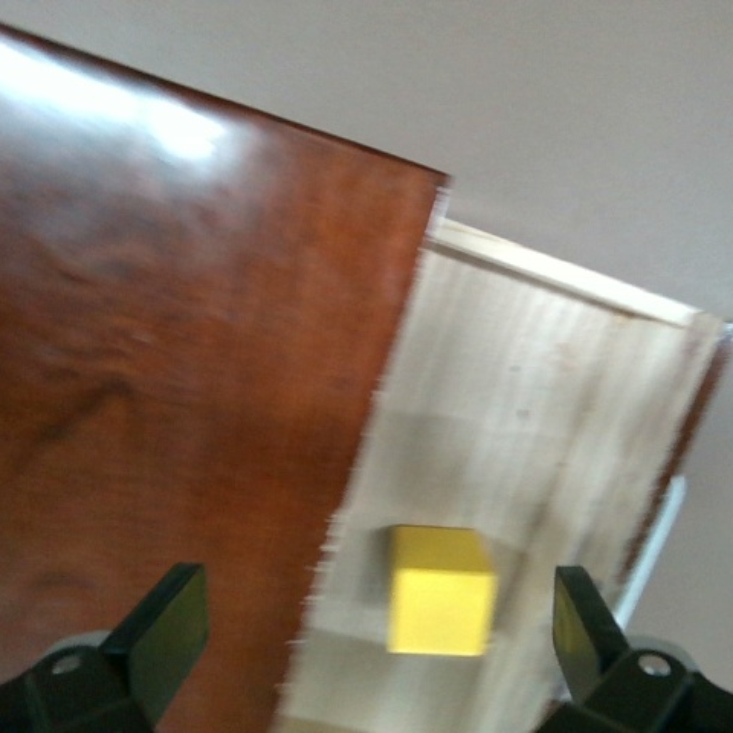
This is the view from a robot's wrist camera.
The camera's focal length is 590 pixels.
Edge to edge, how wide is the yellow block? 53 millimeters.
